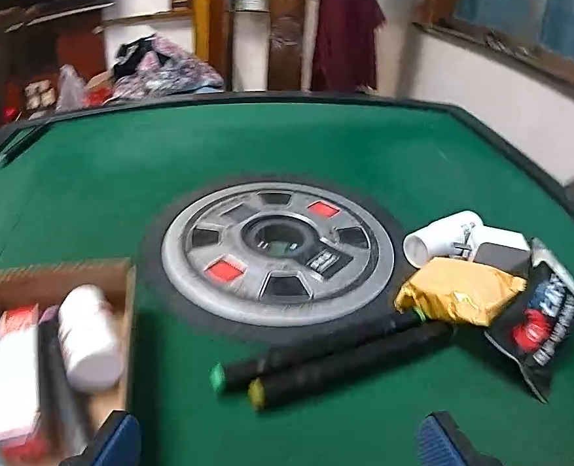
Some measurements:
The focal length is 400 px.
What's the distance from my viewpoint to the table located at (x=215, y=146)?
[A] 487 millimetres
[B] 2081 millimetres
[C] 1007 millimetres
A
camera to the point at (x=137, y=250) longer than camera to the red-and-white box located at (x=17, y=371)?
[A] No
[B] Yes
B
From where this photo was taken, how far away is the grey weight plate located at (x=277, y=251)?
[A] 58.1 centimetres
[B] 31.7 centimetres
B
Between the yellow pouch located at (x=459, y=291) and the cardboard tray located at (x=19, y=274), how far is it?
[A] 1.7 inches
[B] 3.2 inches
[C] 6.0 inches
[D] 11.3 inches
D
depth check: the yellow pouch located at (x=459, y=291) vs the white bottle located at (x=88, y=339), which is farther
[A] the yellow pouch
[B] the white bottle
A
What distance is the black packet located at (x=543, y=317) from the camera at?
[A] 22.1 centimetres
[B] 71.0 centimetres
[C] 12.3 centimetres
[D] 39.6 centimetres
A
